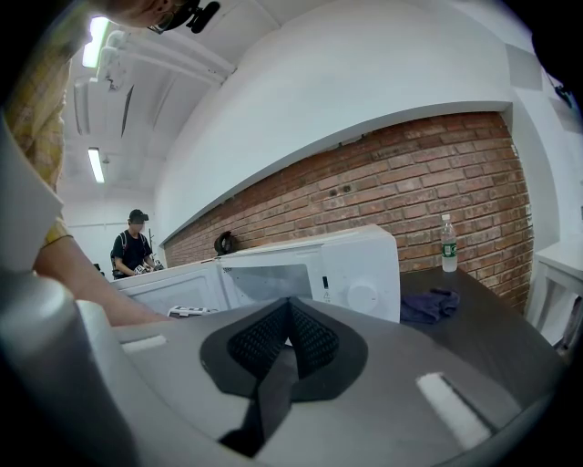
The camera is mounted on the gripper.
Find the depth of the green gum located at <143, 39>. I can't find the green gum in this picture.
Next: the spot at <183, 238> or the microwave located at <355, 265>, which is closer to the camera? The microwave located at <355, 265> is closest.
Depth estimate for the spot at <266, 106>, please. Roughly 70.1 centimeters from the viewpoint.
